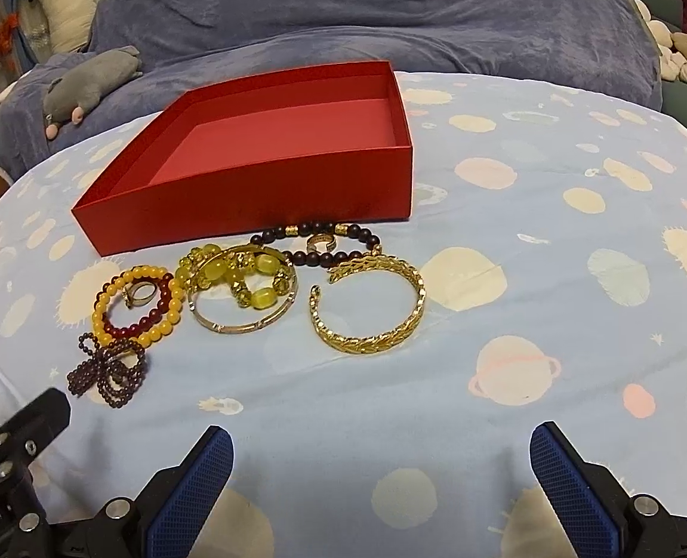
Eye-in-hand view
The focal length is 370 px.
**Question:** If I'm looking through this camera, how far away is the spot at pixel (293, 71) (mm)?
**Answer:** 367

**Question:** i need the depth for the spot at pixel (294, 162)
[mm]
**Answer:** 200

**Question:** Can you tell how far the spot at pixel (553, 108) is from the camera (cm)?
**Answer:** 37

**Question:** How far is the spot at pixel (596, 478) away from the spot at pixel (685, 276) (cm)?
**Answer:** 21

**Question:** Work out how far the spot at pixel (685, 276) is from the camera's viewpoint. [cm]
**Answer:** 17

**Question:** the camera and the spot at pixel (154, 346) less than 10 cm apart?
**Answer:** no

